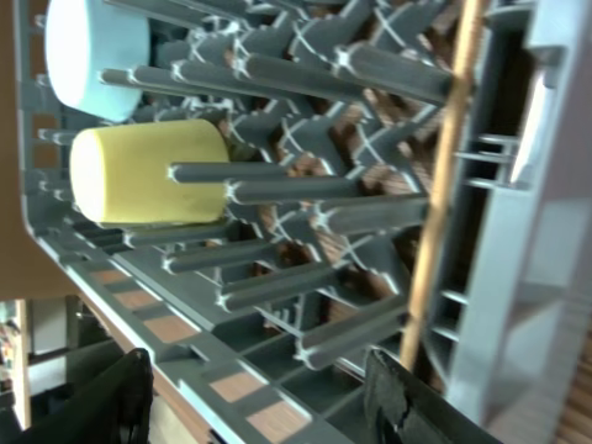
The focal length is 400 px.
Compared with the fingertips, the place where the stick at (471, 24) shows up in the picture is higher.
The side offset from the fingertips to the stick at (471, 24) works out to 3 inches to the right.
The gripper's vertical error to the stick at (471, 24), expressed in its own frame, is 3 inches up.
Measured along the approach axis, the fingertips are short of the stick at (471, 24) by 4 inches.
